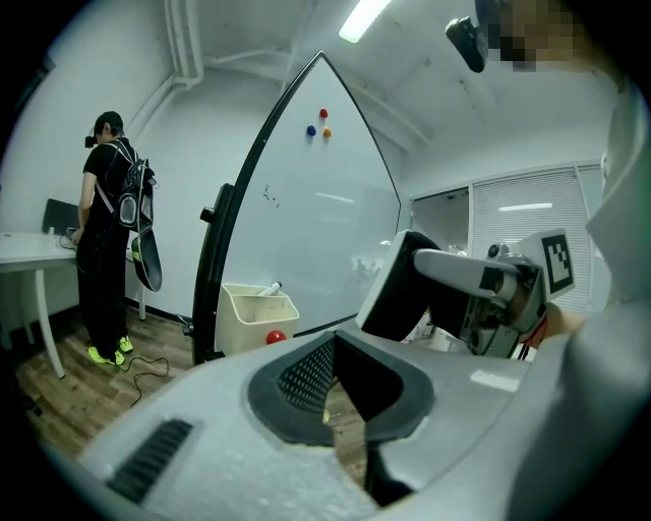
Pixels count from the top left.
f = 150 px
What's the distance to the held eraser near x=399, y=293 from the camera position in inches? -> Depth: 5.3 in.
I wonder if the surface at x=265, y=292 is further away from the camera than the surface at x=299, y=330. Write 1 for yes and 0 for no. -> 0
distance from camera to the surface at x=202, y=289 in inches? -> 8.3 in from the camera.
